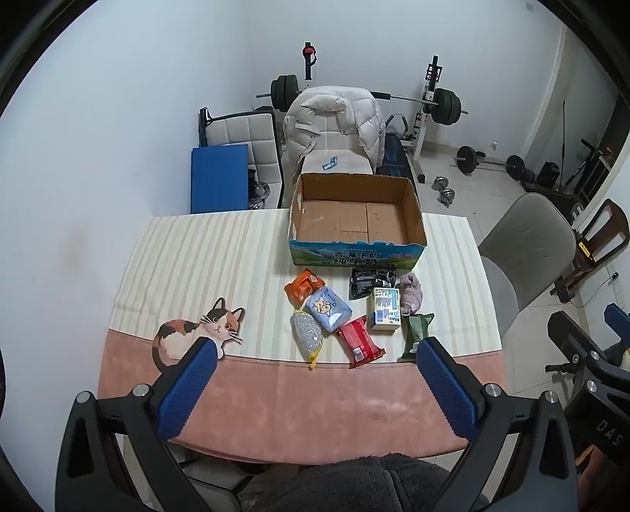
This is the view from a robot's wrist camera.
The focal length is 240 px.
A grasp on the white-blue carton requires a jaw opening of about 6 centimetres.
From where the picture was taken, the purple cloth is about 53 centimetres away.
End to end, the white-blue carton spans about 9 centimetres.
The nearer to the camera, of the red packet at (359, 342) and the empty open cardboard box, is the red packet.
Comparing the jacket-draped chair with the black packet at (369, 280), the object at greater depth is the jacket-draped chair.
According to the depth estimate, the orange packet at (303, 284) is 56 centimetres from the camera.
